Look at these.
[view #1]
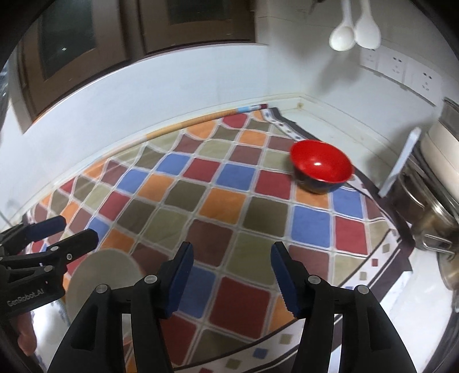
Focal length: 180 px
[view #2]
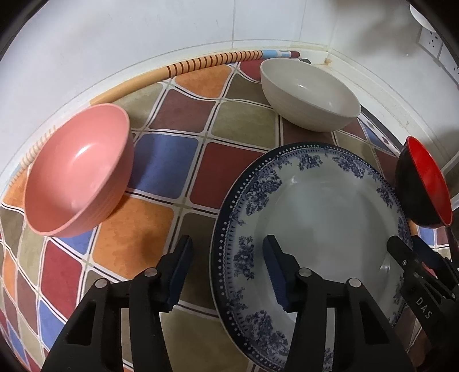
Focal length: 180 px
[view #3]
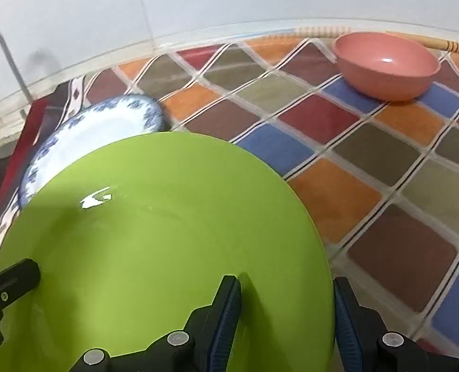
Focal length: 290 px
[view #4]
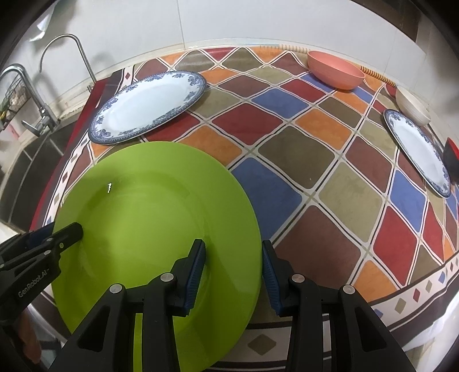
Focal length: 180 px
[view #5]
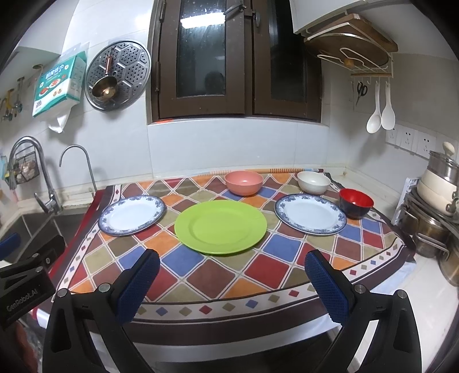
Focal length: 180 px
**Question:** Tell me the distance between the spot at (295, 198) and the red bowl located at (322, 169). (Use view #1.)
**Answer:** 8.4 centimeters

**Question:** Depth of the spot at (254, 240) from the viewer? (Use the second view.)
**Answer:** 11.4 centimeters

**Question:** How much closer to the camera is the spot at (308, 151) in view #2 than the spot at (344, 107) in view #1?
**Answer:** 26.8 centimeters

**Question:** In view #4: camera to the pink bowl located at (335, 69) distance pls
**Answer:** 20.0 centimeters

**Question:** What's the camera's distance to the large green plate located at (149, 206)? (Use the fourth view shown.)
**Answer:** 14.0 centimeters

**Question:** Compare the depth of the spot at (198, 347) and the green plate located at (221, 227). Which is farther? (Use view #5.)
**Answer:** the green plate located at (221, 227)

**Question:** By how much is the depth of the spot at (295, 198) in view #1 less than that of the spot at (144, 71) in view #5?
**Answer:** 13.5 centimeters

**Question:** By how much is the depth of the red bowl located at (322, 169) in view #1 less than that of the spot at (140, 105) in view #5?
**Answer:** 17.8 centimeters

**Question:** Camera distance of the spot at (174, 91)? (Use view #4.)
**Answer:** 24.1 centimeters

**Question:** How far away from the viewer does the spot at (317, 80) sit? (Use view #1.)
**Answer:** 44.7 centimeters

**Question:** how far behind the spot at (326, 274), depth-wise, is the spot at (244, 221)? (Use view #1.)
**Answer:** 6.7 centimeters

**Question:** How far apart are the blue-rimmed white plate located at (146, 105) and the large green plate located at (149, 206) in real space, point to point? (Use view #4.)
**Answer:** 18.8 centimeters

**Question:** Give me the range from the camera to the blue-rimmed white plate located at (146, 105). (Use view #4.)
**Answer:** 22.9 centimeters

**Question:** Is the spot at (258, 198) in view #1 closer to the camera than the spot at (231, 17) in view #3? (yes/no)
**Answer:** yes

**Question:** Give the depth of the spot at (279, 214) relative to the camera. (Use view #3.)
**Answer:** 12.5 centimeters

